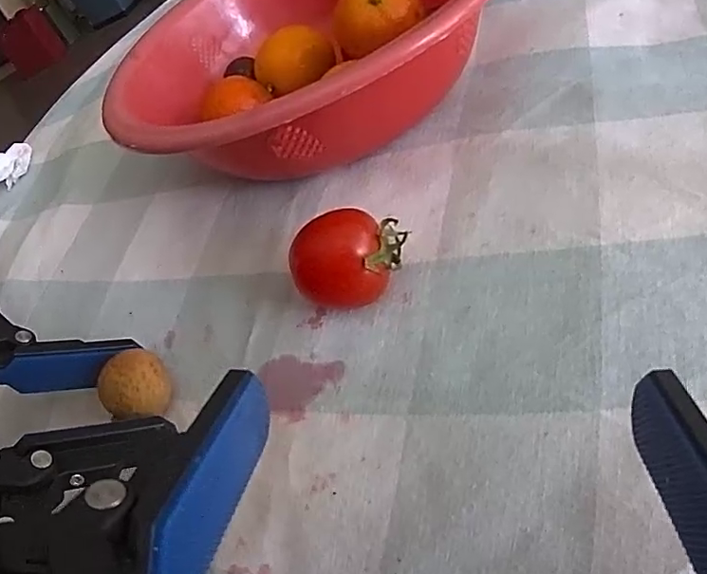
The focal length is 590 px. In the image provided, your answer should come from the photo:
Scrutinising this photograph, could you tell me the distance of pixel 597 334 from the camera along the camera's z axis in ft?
0.492

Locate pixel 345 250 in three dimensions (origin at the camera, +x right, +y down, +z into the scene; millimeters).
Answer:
(-2, -11, 175)

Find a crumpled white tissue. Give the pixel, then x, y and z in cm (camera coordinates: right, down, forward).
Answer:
(4, 165), at (-27.1, -8.3, 38.1)

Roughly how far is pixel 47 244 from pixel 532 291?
276mm

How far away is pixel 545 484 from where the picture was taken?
134mm

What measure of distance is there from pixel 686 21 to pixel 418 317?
0.175 meters

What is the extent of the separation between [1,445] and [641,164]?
0.295 meters

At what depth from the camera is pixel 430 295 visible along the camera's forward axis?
7.18 inches

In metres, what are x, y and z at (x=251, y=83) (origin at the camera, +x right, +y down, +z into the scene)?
(-0.047, -0.087, 0.243)

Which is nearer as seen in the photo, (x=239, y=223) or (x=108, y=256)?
(x=239, y=223)

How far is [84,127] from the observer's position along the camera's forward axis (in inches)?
14.88

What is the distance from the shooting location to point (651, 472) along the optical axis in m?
0.095

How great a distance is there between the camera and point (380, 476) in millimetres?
156

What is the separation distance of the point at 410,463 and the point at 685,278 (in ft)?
0.306

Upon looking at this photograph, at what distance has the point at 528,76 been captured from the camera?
0.220m

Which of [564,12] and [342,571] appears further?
[564,12]

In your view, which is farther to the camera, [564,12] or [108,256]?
[108,256]

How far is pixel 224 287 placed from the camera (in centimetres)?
22.5
